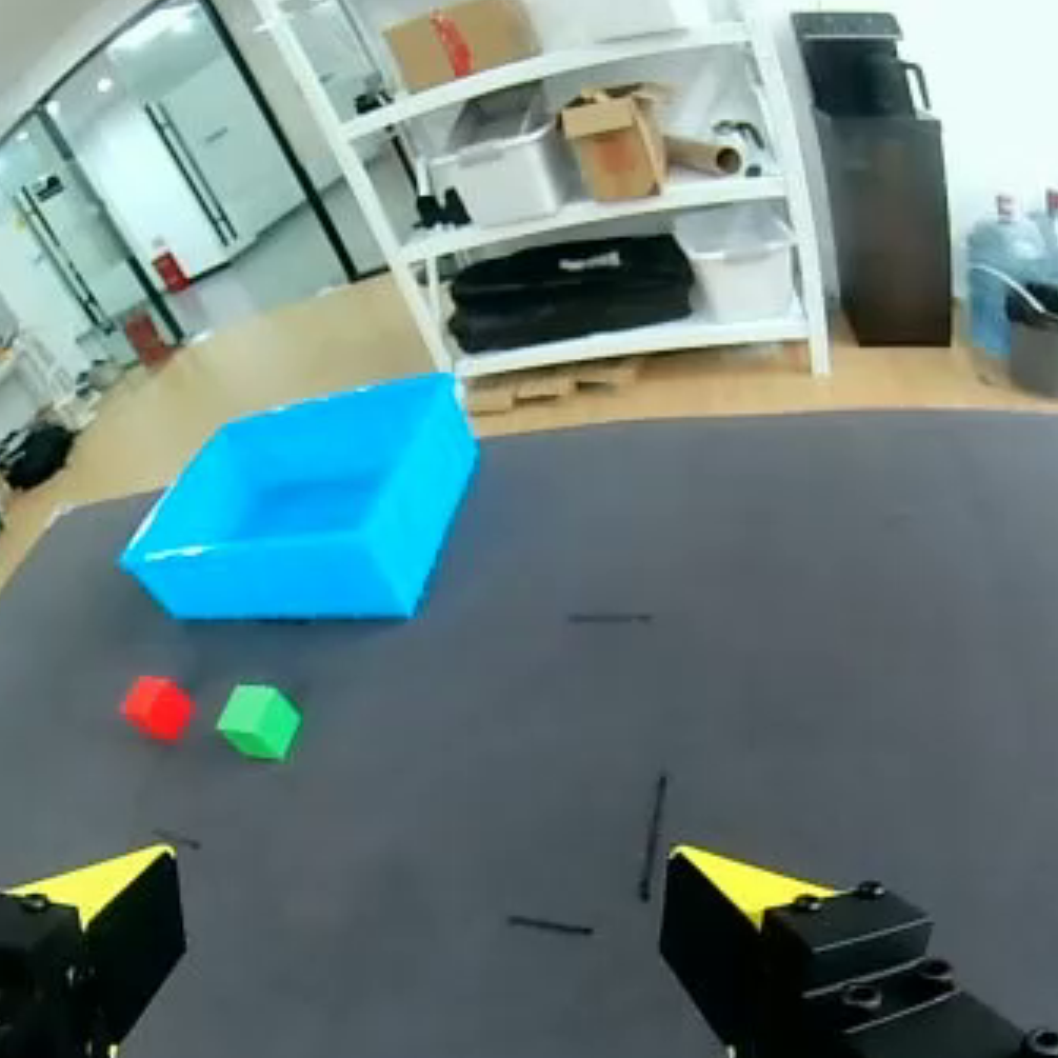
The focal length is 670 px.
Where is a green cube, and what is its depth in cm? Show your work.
Location: (257, 724)
Edge pixels: (226, 704), (294, 738)
Size in the image = sqrt((294 - 226)^2 + (738 - 704)^2) = 76 px
Real size ≈ 4.3 cm
Distance = focal length * real size / size in the image = 670 * 4.3 / 76 = 37.9 cm
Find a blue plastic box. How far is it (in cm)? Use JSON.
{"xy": [311, 503], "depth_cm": 53.0}
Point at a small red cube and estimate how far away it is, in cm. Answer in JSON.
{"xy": [156, 712], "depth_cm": 40.4}
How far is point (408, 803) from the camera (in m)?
0.317
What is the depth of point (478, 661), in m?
0.362
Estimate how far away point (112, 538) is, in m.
0.667
